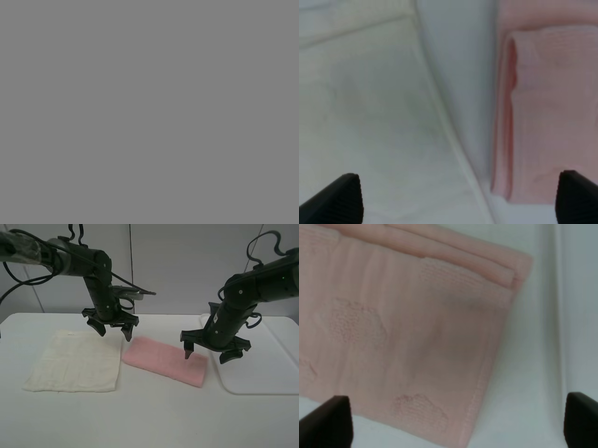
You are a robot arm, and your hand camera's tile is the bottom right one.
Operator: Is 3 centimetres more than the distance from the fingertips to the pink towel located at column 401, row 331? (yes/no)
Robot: No.
